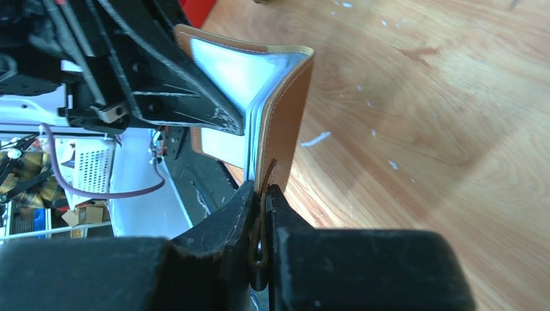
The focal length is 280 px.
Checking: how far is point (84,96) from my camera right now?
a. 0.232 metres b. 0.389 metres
b. 0.389 metres

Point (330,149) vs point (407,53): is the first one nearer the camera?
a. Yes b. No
b. No

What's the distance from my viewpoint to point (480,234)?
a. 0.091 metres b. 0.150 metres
b. 0.150 metres

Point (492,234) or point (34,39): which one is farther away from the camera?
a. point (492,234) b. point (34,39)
b. point (34,39)

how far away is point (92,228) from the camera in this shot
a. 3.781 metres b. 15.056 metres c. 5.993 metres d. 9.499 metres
a. 3.781 metres

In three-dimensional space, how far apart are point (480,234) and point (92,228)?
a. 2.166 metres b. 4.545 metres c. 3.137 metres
b. 4.545 metres

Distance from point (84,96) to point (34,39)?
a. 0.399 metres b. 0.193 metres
b. 0.193 metres

